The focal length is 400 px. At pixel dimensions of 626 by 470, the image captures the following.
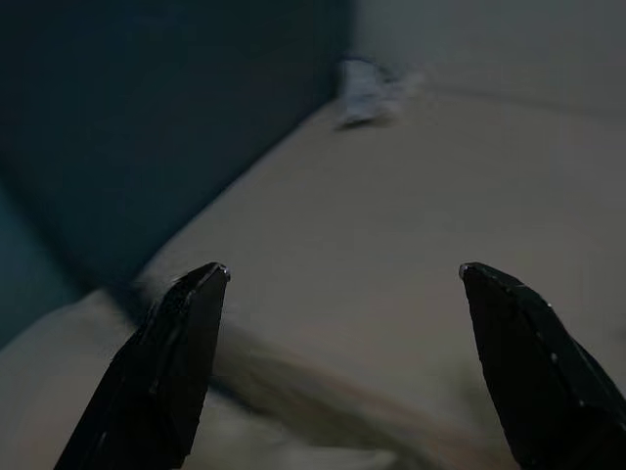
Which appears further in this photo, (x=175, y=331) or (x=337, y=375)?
(x=337, y=375)

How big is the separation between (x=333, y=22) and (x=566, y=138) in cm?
54.6

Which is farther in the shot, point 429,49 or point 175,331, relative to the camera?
point 429,49

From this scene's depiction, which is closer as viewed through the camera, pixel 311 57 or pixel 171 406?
pixel 171 406

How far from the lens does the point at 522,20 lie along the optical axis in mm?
809

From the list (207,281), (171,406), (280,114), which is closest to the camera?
(171,406)

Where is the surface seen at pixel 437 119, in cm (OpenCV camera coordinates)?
(26.3, -24.7, 86.0)

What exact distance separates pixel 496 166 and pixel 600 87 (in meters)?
0.314

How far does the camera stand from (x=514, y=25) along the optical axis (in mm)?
821

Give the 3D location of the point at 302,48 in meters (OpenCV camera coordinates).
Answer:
(-0.027, -0.374, 0.802)

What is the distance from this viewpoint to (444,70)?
931 mm

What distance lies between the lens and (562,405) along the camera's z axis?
0.068 meters

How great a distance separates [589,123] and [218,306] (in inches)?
39.10

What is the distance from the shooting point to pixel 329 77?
0.924 meters

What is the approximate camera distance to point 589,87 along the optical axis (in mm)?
839

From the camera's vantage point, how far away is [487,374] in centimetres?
9.6

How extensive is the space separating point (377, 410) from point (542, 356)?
1.274ft

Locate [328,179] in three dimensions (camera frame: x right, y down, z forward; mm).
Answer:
(23, -105, 765)

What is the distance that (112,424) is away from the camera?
0.063 meters

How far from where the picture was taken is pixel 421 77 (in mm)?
967

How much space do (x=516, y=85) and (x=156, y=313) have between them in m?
1.005

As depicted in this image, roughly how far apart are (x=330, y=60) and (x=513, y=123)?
42.2 centimetres

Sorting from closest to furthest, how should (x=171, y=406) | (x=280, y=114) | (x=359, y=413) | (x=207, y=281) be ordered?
(x=171, y=406) < (x=207, y=281) < (x=359, y=413) < (x=280, y=114)
